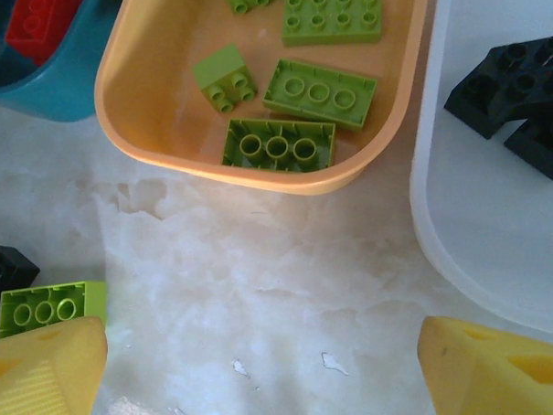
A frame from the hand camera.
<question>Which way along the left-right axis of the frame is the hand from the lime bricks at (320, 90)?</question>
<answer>left</answer>
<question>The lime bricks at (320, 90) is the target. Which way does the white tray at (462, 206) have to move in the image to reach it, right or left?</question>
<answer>left</answer>
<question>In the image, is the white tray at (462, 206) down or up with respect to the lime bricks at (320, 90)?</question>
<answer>down</answer>
